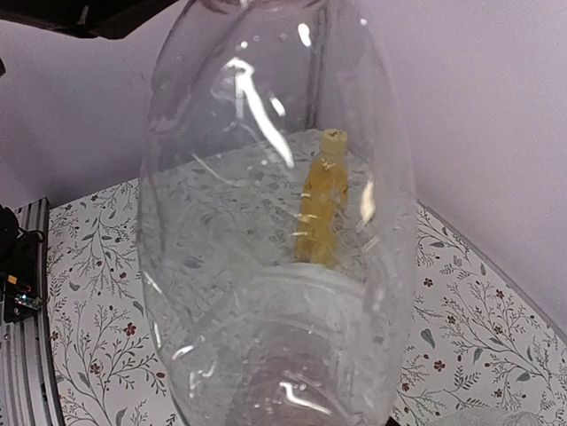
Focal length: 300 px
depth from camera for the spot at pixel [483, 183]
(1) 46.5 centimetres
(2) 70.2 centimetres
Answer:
(1)
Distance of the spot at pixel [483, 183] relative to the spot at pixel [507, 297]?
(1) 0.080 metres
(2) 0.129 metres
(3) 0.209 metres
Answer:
(3)
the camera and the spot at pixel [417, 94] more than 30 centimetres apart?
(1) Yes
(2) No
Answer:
(1)
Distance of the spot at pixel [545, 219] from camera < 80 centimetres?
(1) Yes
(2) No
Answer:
(1)
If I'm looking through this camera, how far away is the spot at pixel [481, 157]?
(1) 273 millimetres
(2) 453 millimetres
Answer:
(2)
